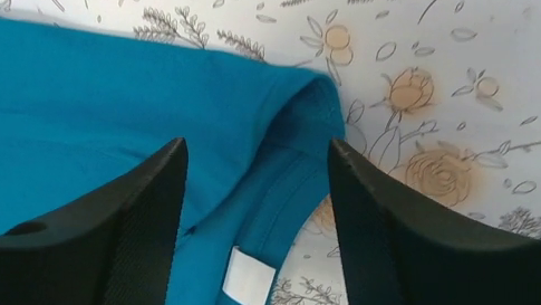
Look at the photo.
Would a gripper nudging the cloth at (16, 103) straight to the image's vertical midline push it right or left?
Right
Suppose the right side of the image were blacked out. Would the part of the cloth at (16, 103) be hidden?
No
